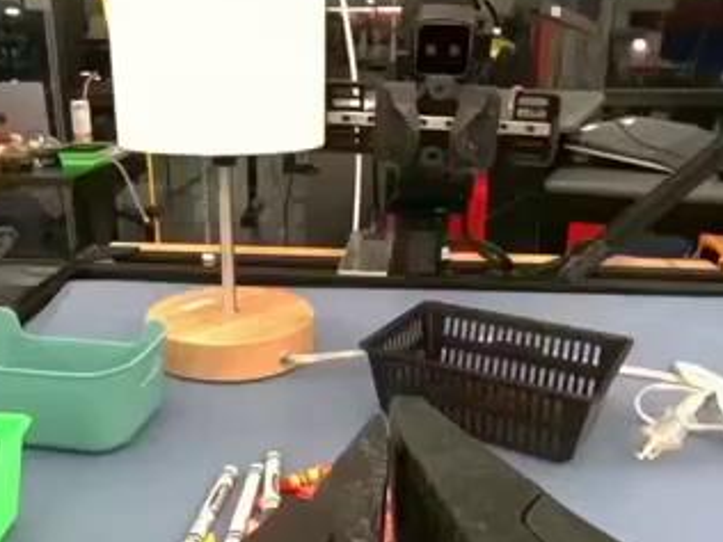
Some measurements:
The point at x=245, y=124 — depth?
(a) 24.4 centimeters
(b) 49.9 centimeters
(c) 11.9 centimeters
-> b
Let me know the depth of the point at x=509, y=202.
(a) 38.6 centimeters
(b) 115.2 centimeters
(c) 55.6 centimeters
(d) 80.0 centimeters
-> b
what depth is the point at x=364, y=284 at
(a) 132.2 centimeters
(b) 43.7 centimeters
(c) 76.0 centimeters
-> c
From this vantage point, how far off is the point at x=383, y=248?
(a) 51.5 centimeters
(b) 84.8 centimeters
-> b
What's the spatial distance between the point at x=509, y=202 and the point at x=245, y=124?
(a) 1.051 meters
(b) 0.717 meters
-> b
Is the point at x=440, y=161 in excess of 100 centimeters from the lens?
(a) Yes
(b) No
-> b
